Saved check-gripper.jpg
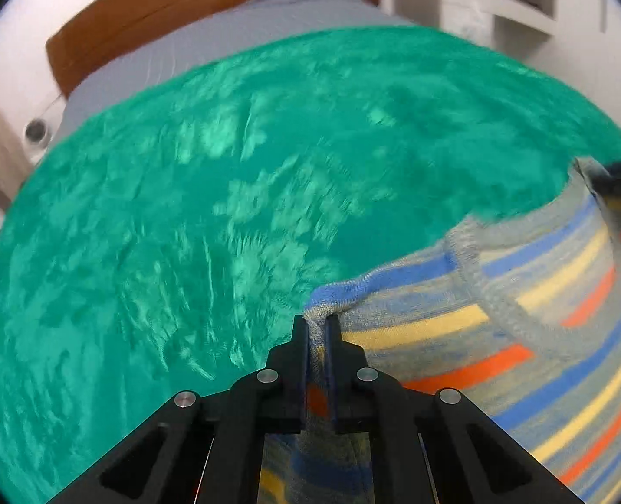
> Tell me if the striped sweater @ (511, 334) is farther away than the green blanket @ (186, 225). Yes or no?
No.
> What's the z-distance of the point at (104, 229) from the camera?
188 millimeters.
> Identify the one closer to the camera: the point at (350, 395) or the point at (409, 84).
The point at (350, 395).
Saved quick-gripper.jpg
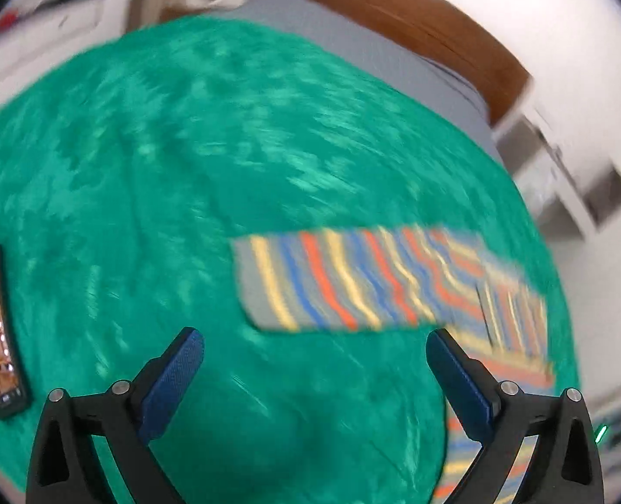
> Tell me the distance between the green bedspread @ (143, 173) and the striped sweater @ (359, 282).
265 millimeters.
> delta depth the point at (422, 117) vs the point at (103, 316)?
562 millimeters.
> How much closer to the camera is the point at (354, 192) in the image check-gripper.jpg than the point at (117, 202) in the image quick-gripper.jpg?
49 millimeters.
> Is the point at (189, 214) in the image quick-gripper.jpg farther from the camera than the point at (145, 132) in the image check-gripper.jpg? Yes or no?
No.
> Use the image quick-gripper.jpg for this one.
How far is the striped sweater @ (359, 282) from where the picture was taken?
276 millimeters.
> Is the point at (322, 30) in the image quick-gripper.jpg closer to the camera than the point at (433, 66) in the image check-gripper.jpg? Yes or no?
No.
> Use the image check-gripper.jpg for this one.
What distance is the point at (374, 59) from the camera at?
319 millimeters.
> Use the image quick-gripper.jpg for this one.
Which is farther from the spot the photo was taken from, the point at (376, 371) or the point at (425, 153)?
The point at (425, 153).
